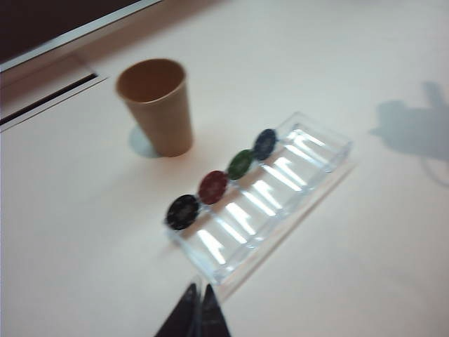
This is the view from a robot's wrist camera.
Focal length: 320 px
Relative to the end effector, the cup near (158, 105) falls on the left.
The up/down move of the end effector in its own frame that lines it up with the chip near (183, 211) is 10.3 centimeters down.
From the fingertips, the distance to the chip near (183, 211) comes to 21.1 centimeters.
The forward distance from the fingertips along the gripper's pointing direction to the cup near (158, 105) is 23.5 centimeters.
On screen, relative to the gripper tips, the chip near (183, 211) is higher.
